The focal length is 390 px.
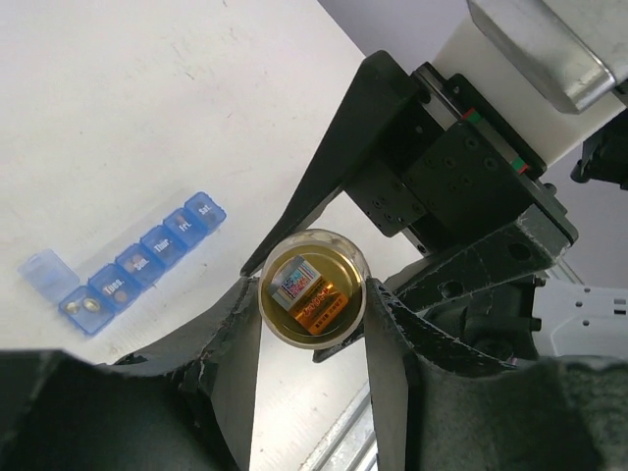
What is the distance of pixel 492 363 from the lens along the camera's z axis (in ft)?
0.227

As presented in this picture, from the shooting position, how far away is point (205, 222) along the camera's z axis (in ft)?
1.292

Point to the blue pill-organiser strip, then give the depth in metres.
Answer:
(146, 256), 0.358 metres

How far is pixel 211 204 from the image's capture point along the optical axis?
402 millimetres

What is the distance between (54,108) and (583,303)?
0.547 metres

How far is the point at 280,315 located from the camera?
142mm

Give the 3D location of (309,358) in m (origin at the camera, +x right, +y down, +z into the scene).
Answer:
(-0.005, 0.128, 0.412)

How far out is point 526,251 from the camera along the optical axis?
136 millimetres

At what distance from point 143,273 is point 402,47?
524 mm

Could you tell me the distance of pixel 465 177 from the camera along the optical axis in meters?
0.152

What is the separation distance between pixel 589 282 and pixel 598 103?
662mm

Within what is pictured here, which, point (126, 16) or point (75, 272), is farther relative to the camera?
point (126, 16)

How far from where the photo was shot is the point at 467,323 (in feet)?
1.300

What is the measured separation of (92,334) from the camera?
326mm

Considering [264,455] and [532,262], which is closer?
[532,262]

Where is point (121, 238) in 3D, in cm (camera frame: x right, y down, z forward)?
(-18.9, 0.0, 37.5)

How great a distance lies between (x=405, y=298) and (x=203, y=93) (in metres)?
0.407

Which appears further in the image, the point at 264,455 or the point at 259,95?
the point at 259,95
